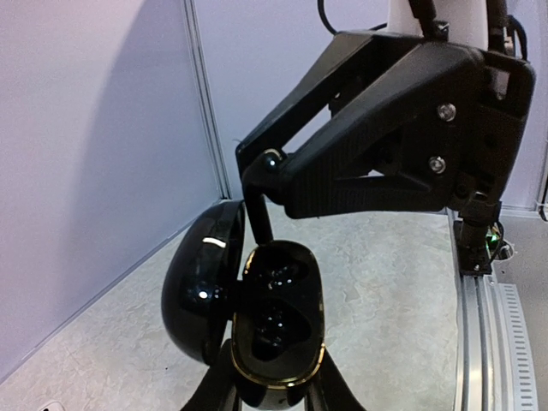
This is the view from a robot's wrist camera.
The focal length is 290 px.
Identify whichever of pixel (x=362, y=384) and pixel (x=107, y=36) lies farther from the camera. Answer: pixel (x=107, y=36)
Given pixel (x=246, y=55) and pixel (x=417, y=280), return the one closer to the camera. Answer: pixel (x=417, y=280)
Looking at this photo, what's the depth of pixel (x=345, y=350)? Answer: 0.386 m
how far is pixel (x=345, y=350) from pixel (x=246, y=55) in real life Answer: 0.798 m
